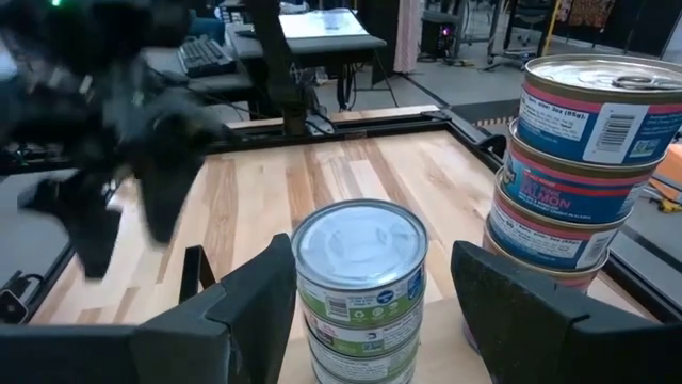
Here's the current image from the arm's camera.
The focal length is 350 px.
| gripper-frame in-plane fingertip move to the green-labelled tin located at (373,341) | Right by 6 mm; down by 100 mm |
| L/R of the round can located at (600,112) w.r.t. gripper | Right |
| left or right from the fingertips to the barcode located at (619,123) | Right |
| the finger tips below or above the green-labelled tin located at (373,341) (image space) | Above |
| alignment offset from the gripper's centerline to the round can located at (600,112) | Right by 119 mm; up by 33 mm |
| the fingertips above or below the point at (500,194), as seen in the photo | Below |
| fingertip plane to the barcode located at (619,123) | 79 mm |
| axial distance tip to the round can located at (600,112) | 82 mm |
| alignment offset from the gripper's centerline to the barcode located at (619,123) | Right by 128 mm; up by 28 mm |
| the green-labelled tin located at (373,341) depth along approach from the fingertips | 67 mm |
